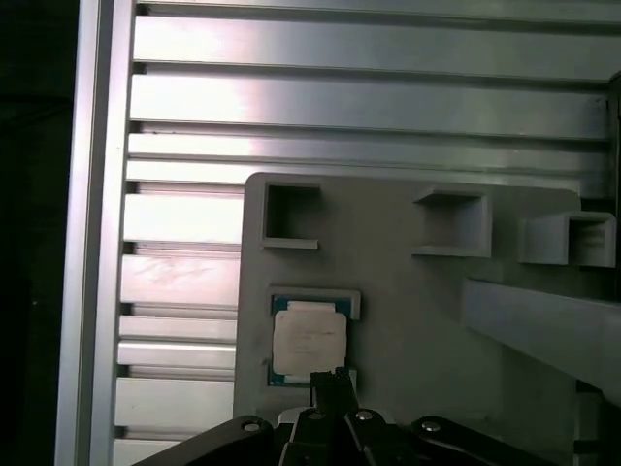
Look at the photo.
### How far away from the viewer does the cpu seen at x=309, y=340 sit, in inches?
9.0 inches

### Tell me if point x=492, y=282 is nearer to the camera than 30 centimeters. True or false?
true

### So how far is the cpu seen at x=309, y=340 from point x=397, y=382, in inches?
2.6 inches

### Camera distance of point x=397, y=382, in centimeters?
24.3 centimeters

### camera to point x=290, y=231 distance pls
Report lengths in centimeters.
24.5 centimeters

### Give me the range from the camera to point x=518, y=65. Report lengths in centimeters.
25.6 centimeters

